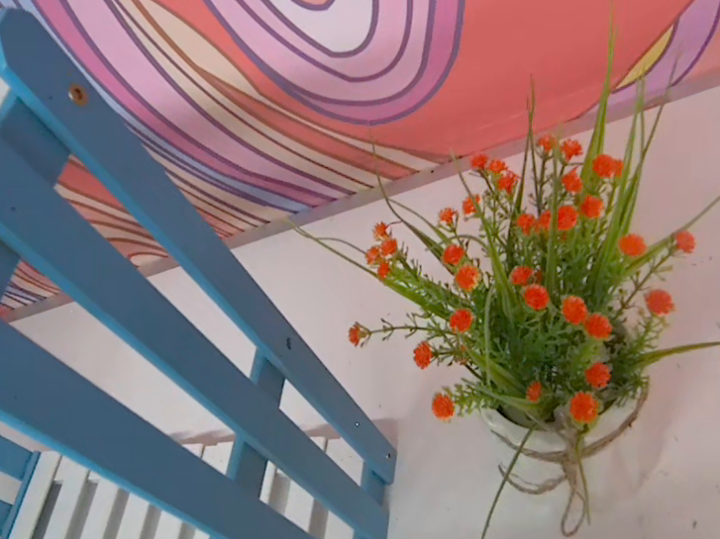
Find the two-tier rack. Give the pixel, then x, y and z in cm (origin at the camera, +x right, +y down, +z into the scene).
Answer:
(12,375), at (-9.1, 2.7, 18.2)

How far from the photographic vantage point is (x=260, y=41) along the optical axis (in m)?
0.51

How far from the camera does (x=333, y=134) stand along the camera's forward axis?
1.858 feet

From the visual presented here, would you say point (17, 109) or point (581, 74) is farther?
point (581, 74)

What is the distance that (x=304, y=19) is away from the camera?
0.50 metres

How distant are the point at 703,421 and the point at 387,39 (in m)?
0.33

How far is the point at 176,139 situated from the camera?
0.58m

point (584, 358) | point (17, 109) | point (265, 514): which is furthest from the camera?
point (265, 514)

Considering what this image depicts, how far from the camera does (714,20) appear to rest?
485 mm

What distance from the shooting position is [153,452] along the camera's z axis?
0.22 metres

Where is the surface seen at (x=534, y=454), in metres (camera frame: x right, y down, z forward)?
(0.083, 0.082, 0.301)

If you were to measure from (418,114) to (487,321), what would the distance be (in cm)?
32.0

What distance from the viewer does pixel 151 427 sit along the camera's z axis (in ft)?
0.73

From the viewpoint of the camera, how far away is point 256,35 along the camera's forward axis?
0.51 m

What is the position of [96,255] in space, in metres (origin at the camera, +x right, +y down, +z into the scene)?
(-0.079, -0.002, 0.214)

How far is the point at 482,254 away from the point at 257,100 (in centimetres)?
29.5

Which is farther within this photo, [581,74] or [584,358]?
[581,74]

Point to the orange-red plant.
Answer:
(538,285)

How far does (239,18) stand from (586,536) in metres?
0.40
